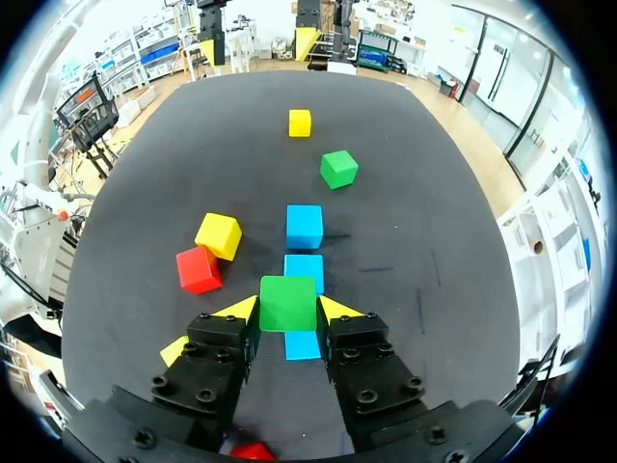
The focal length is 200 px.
> Seen from the camera, which is farther off, the blue cube at [305, 221] or the green cube at [287, 298]? Reply in plain English.
The blue cube, it's more distant.
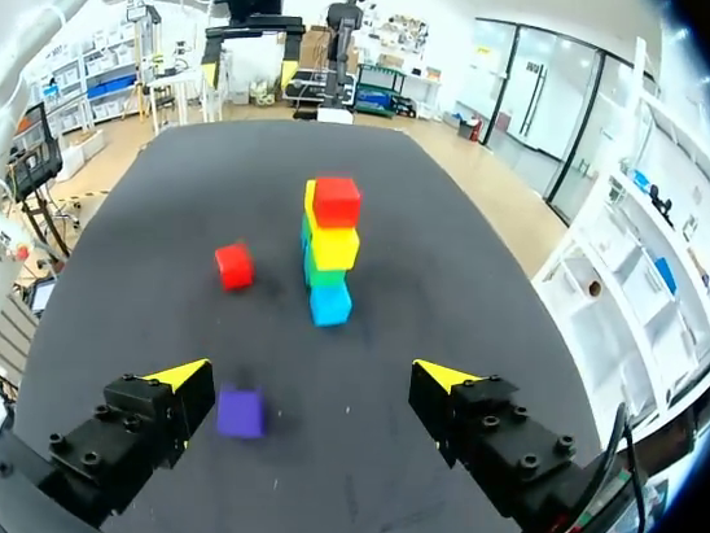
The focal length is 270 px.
> Seen from the camera, which is farther off, the red cube at [337, 199] or the blue cube at [329, 300]? Reply in plain English.
The blue cube, it's more distant.
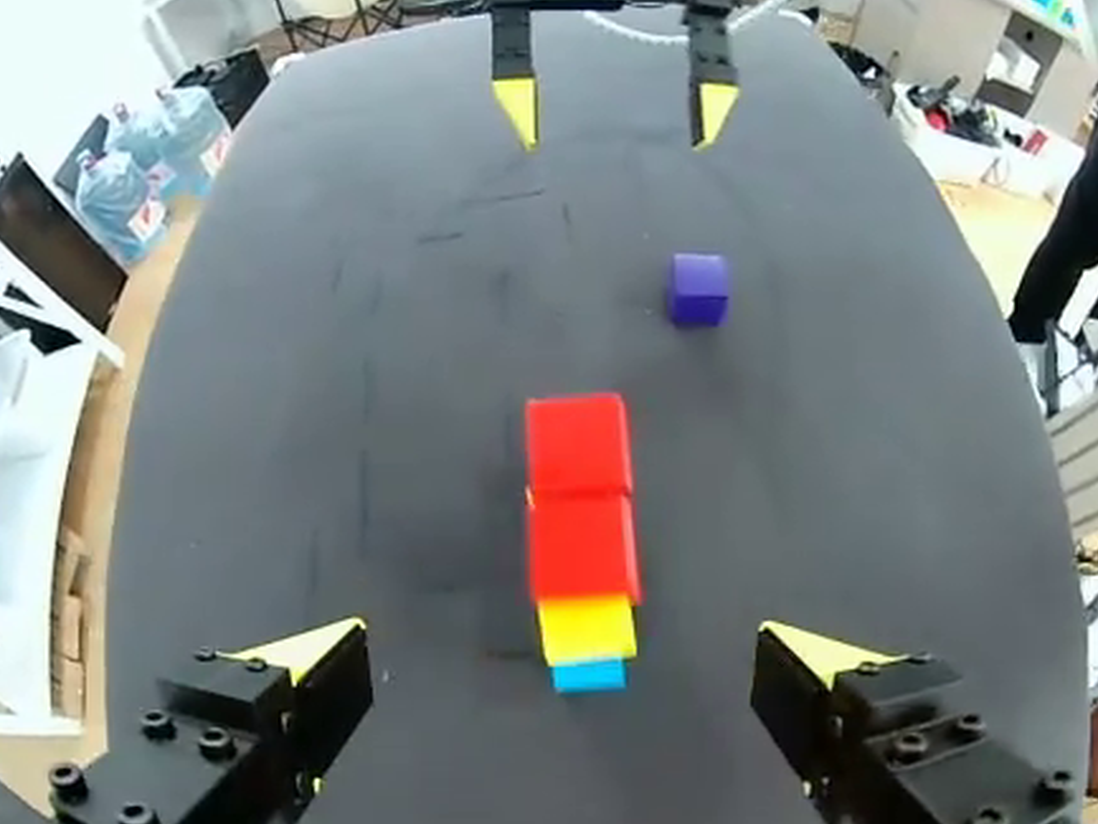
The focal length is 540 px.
> Seen from the camera, which is farther off, the purple cube at [696, 295] or the red cube at [576, 442]? Reply in plain English.
The purple cube, it's more distant.
